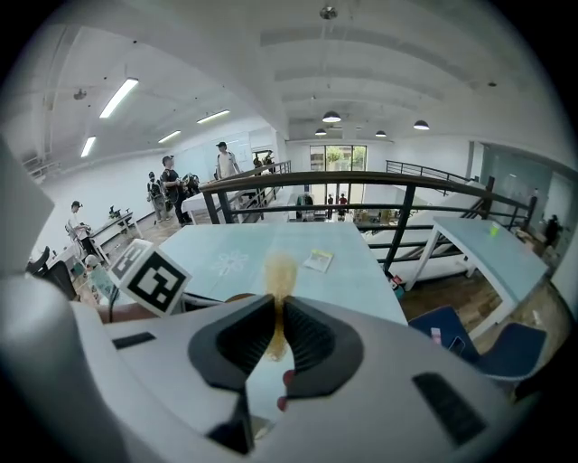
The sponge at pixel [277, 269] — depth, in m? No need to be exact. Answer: 0.11 meters
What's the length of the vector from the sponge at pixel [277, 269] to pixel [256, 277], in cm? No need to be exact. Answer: 39 centimeters
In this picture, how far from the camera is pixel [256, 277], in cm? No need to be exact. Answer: 46 centimeters
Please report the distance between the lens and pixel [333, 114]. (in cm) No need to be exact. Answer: 276 centimeters
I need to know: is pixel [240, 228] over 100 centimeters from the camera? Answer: no
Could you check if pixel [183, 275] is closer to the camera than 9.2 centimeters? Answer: no
